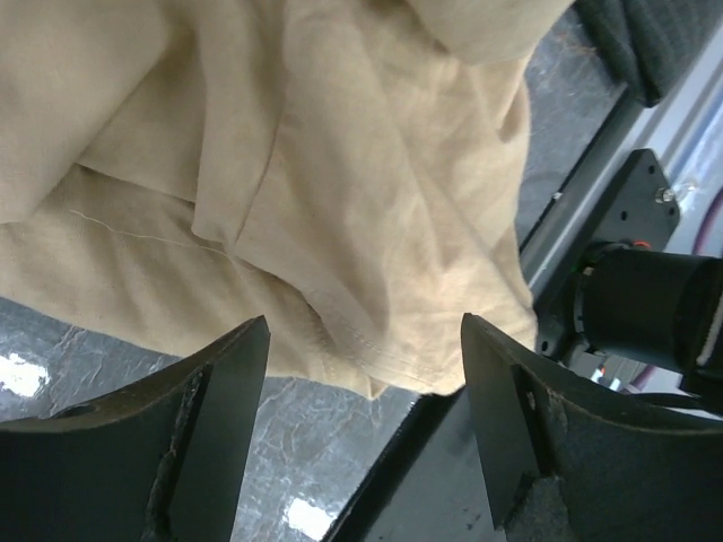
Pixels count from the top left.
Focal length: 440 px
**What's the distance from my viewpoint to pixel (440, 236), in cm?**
19

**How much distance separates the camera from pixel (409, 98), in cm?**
20

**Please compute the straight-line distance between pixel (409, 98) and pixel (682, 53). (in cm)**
17

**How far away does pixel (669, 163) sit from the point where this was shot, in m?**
0.31

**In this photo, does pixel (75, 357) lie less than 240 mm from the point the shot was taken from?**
Yes.

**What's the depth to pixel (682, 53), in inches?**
10

